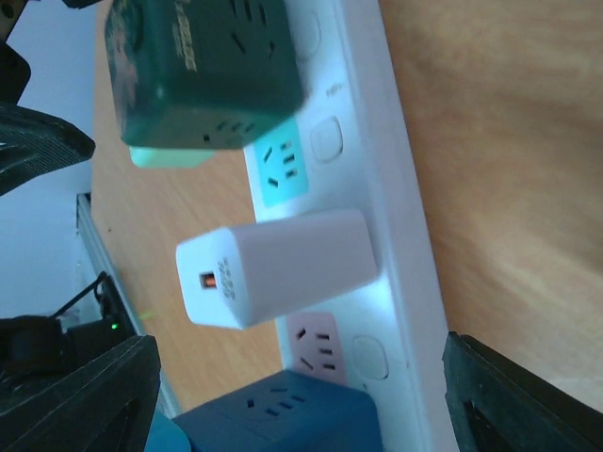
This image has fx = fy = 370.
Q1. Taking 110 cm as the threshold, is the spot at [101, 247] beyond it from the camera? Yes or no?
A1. no

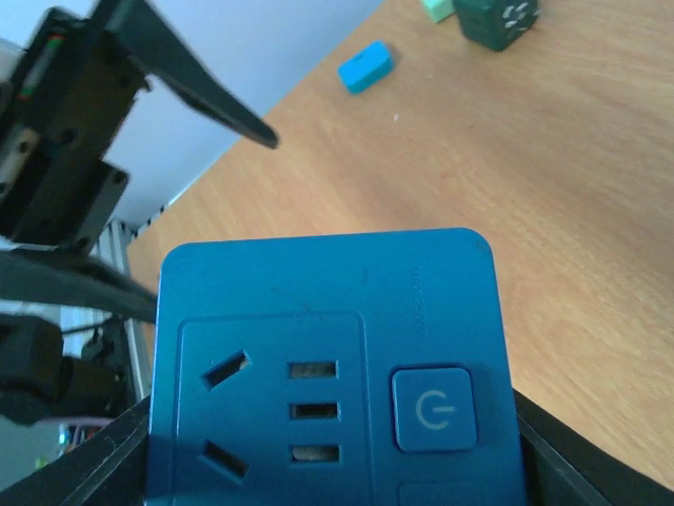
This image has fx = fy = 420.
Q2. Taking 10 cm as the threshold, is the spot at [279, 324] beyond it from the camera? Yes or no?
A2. no

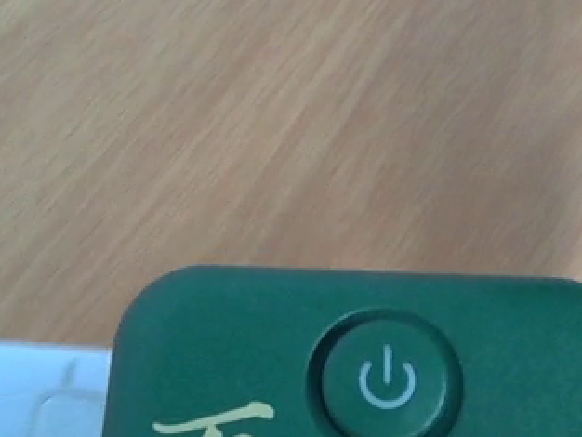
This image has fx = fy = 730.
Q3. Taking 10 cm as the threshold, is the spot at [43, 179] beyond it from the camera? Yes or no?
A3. yes

